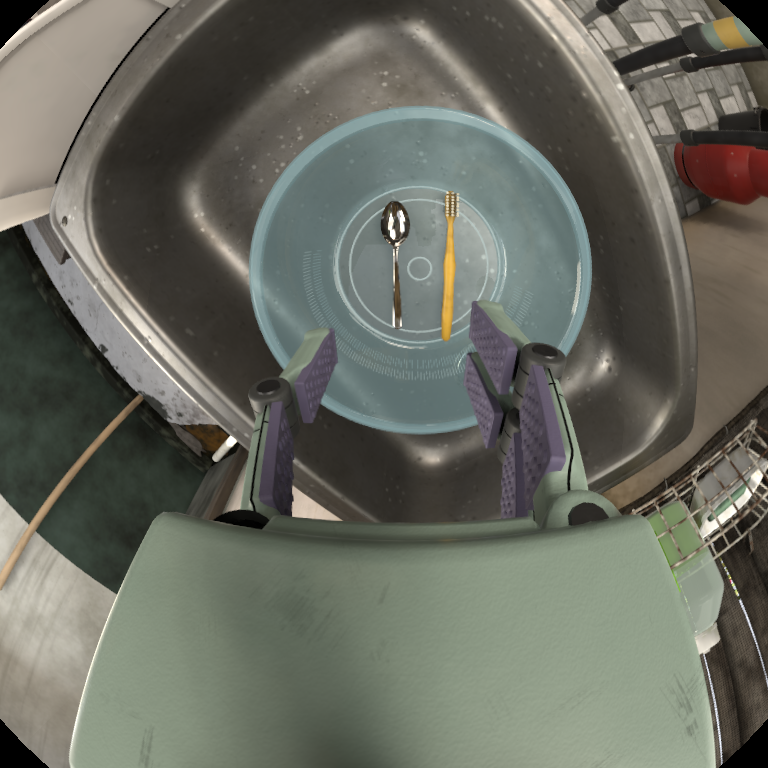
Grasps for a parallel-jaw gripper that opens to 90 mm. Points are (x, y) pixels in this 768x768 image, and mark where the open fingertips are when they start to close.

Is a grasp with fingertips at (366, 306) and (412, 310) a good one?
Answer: No

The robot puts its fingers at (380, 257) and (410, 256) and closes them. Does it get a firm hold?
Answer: Yes

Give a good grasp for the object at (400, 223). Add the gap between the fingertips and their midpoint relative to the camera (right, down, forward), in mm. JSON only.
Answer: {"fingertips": [[382, 266], [409, 267]], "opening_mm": 28, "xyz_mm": [13, -121, 301]}

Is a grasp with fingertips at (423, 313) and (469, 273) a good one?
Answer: Yes

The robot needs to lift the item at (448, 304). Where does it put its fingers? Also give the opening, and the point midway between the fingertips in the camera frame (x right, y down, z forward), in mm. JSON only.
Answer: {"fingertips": [[432, 267], [464, 268]], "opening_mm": 34, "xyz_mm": [67, -121, 299]}

